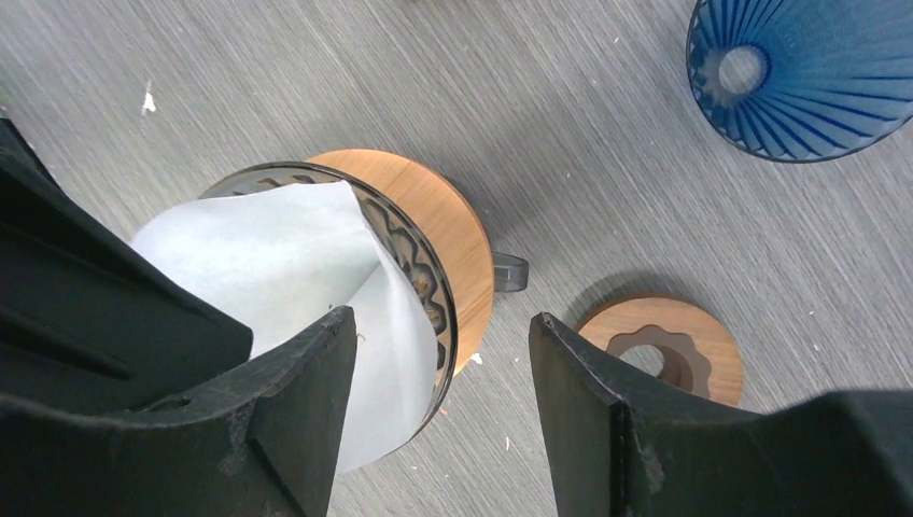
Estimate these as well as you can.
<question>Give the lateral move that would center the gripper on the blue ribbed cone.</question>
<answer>6.7 in to the right, roughly.</answer>
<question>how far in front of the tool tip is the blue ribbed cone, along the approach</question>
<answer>About 4.1 in, forward only.</answer>
